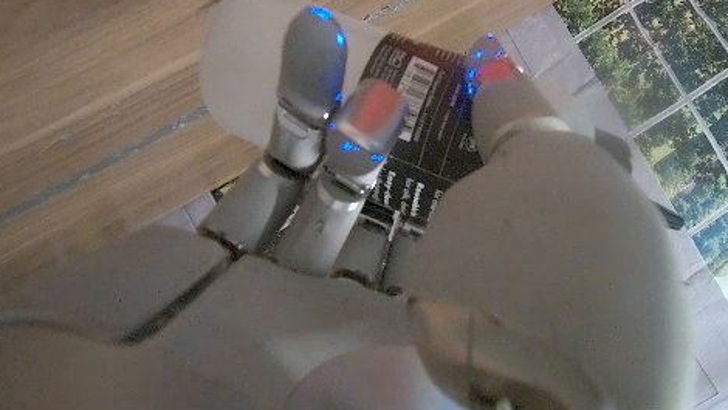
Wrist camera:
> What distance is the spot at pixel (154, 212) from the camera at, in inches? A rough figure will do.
Maybe 24 inches.
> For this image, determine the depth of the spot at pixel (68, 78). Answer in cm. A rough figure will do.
27 centimetres.
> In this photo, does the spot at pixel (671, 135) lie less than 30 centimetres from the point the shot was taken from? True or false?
False
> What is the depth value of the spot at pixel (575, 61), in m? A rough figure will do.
I'd estimate 0.59 metres.
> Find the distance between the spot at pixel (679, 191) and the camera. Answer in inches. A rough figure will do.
Approximately 22 inches.
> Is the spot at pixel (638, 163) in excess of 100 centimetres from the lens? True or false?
False
